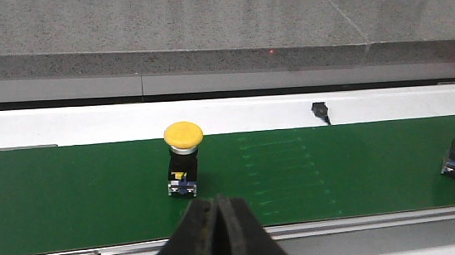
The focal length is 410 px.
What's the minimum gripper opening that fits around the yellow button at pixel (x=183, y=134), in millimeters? 37
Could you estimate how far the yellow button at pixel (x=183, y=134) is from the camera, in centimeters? 39.2
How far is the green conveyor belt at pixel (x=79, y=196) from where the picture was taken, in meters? 0.421
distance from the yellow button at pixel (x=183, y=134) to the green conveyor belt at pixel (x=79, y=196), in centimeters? 13.0
